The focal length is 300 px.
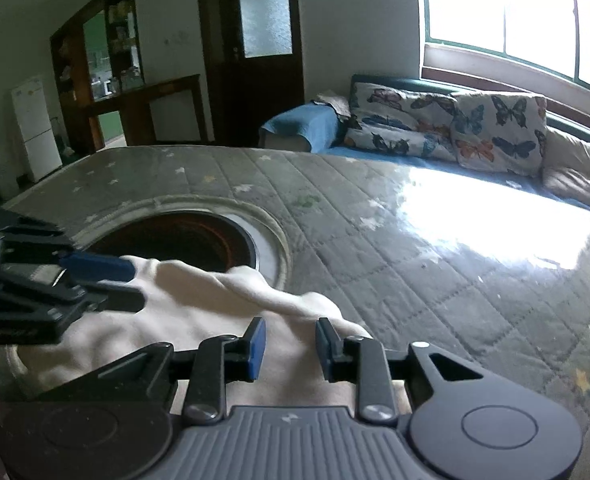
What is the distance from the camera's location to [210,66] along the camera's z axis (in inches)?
82.31

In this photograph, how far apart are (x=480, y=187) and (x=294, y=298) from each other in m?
0.36

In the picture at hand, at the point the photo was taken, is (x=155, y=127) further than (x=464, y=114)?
Yes

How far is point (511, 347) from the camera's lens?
0.557 feet

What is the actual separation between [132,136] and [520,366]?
132.26 inches

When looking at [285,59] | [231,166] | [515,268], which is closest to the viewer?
[515,268]

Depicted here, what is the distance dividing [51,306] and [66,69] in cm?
488.0

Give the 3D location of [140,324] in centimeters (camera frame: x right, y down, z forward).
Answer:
(-10.5, 5.7, 17.9)

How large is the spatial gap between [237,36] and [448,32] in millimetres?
1768

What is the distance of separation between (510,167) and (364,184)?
4.568 feet

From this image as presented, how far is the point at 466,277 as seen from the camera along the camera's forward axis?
0.23m

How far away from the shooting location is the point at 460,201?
1.133 feet

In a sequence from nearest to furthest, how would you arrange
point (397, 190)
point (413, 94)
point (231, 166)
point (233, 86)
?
point (397, 190) < point (231, 166) < point (413, 94) < point (233, 86)

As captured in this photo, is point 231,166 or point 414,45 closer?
point 231,166

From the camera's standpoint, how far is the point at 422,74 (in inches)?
67.15

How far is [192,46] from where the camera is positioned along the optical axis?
6.651 ft

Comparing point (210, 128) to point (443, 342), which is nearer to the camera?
point (443, 342)

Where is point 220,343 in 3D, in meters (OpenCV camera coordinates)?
(-0.025, 0.035, 0.095)

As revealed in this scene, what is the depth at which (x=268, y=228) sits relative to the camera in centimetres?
31.5

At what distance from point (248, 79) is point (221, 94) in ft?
0.86

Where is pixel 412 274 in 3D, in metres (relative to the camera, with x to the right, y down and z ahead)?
(0.101, 0.029, 0.244)

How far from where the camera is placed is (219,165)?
480mm

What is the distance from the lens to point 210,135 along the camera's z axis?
2.48 metres
